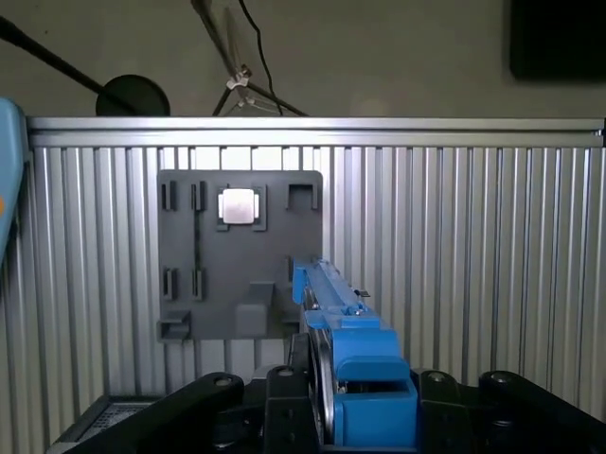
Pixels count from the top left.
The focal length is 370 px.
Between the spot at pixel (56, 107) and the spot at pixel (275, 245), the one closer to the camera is the spot at pixel (275, 245).
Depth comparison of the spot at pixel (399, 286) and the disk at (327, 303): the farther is the spot at pixel (399, 286).
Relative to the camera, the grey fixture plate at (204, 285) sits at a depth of four hundred sixty-six millimetres.
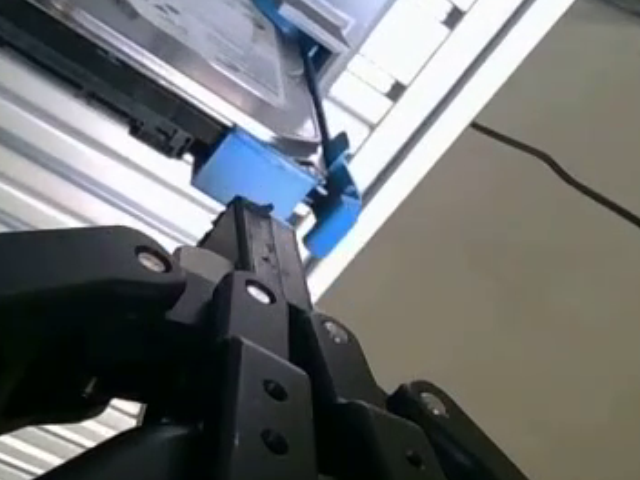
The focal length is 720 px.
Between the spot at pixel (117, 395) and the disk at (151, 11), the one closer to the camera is the spot at pixel (117, 395).
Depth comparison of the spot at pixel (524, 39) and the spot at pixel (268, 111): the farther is the spot at pixel (524, 39).
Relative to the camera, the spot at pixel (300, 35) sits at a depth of two hundred eighty-nine millimetres.
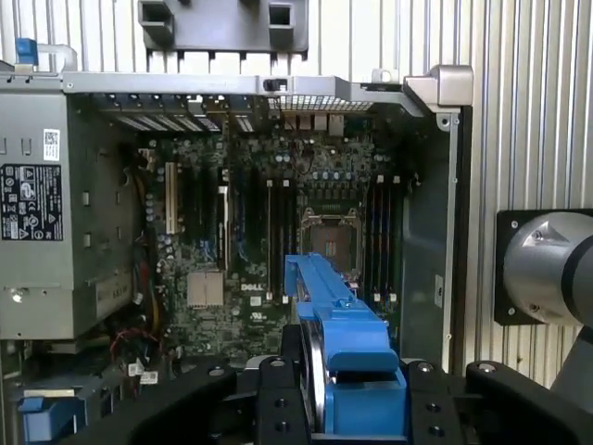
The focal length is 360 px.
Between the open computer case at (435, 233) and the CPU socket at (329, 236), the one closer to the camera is the open computer case.
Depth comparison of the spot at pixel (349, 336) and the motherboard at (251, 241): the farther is the motherboard at (251, 241).
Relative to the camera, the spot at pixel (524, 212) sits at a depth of four hundred eighty-six millimetres.
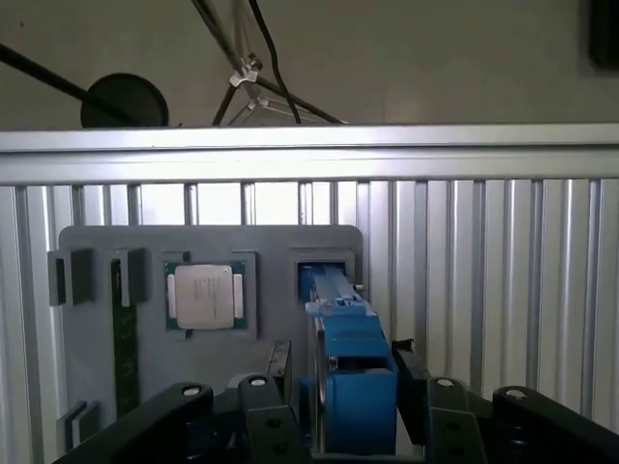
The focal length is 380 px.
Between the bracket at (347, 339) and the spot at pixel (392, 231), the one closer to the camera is the bracket at (347, 339).
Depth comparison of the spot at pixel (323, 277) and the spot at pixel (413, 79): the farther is the spot at pixel (413, 79).
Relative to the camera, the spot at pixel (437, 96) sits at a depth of one thousand sixty millimetres.
